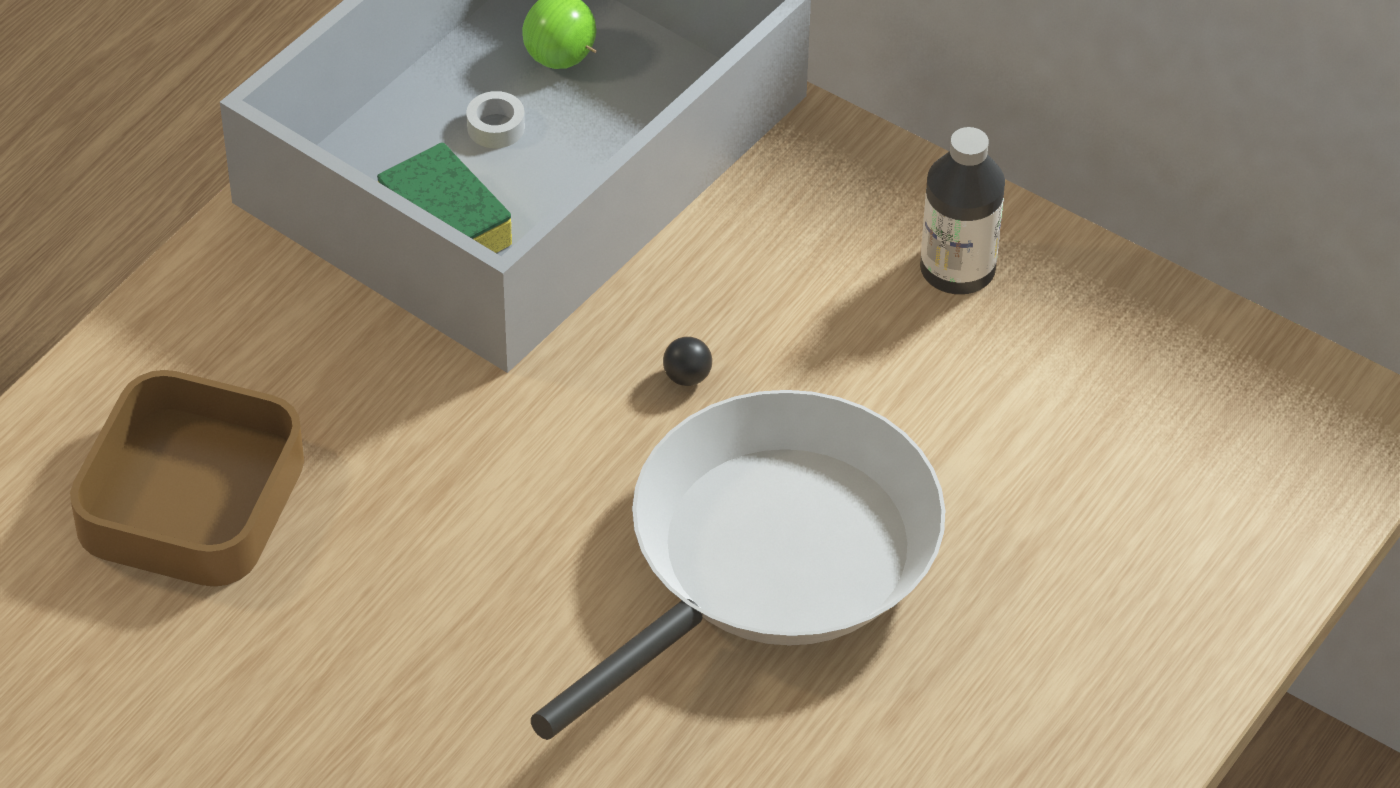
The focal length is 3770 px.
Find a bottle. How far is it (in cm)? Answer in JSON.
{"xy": [962, 216], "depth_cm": 302.1}
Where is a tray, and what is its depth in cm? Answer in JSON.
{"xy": [188, 478], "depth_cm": 295.6}
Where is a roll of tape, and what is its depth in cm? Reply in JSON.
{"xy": [495, 132], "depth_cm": 317.6}
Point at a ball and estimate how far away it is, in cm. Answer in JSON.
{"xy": [687, 361], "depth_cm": 299.7}
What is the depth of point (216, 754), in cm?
279.2
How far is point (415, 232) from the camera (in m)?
2.989
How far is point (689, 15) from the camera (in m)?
3.252
